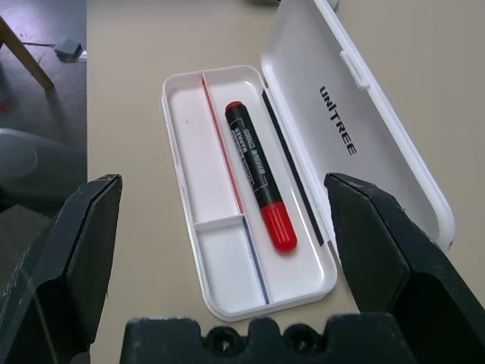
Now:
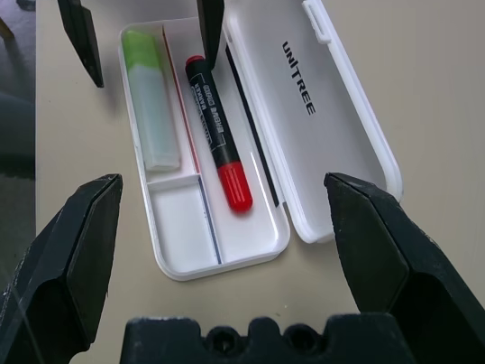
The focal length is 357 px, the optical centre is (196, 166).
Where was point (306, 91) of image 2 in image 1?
[345, 133]
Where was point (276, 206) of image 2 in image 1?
[320, 245]
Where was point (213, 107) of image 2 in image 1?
[253, 150]
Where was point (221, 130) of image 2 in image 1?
[262, 171]
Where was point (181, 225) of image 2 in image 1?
[227, 265]
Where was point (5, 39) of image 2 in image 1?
[46, 89]
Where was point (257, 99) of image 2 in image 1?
[296, 141]
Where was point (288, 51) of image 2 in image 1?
[326, 95]
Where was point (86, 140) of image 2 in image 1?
[134, 184]
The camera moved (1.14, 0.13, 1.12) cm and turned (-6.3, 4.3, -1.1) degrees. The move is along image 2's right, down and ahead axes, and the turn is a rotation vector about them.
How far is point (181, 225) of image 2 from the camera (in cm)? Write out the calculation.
Same point in image 1: (227, 265)
Lens distortion: small
Without the rotation = (227, 265) rotated by (6.3, -4.3, 1.1) degrees = (198, 224)
Disparity in x = 198 − 181 = 17 px
Pixels from centre = 198 − 196 = 2 px
Depth = (focal length × move right − pixels from centre × move ahead) ÷ disparity = (357 × 1.14 − 2 × 1.12) ÷ 17 = (406.98 − 2.24) ÷ 17 = 404.74 ÷ 17 = 23.8 cm
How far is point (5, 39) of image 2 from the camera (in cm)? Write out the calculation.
Same point in image 1: (46, 89)
Lens distortion: small
Without the rotation = (46, 89) rotated by (6.3, -4.3, 1.1) degrees = (10, 40)
Disparity in x = 10 − 5 = 5 px, too small to triangulate
Depth ≈ 112.3 cm
